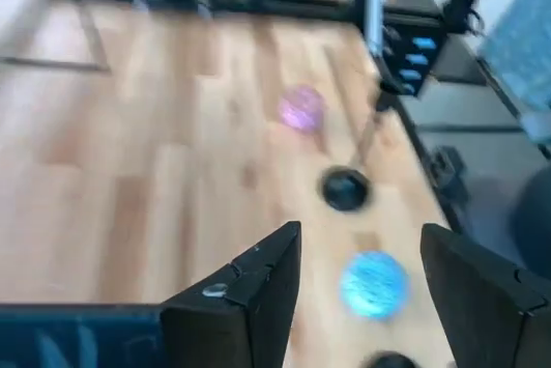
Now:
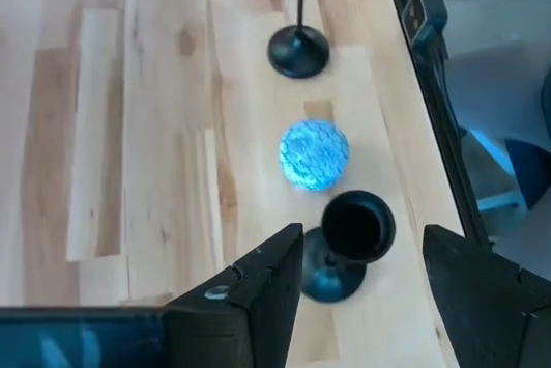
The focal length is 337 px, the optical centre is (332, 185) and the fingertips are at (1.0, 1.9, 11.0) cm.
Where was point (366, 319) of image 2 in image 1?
out of view
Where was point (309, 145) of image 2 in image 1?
[375, 275]
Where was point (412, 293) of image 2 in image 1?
out of view
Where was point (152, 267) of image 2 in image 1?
out of view
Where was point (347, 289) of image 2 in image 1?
out of view
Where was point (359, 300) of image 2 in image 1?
out of view
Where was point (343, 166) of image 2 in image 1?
[403, 294]
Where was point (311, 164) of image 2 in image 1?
[378, 292]
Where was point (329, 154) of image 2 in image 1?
[393, 283]
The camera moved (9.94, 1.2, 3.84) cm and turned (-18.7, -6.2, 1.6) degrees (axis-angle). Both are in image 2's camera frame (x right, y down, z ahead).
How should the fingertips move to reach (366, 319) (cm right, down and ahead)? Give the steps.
Match in image 1: out of view, so can't triangulate
Depth by eye ~ 29.9 cm
Right of the camera = (x - centre x) * depth / focal length = (366 - 332) * 29.9 / 337 = 3.0 cm
Down from the camera = (y - centre y) * depth / focal length = (319 - 185) * 29.9 / 337 = 11.9 cm
From the fingertips = (right, down, depth) - fingertips = (3.0, 11.9, 29.9) - (1.0, 1.9, 11.0) = (2.0, 10.0, 18.9) cm
If I closed now, would that point be between the fingertips? no
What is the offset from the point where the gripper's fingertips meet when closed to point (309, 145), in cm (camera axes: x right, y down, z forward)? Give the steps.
Match in image 1: (375, 275)
Lens distortion: small
Without the rotation = (375, 275) rotated by (18.7, 6.2, -1.6) degrees = (412, 162)
Shift in x = 412 - 309 = 103 px
Pixels from centre = 412 - 332 = 80 px
Depth = (focal length * move right - pixels from centre * move ahead) / shift = (337 * 9.94 - 80 * 3.84) / 103 = (3349.78 - 307.2) / 103 = 3042.58 / 103 = 29.5 cm
Right of the camera = (x - centre x) * depth / focal length = (309 - 332) * 29.5 / 337 = -2.0 cm
Down from the camera = (y - centre y) * depth / focal length = (145 - 185) * 29.5 / 337 = -3.5 cm
From the fingertips = (right, down, depth) - fingertips = (-2.0, -3.5, 29.5) - (1.0, 1.9, 11.0) = (-3.0, -5.4, 18.5) cm
If I closed now, would that point be between the fingertips? no
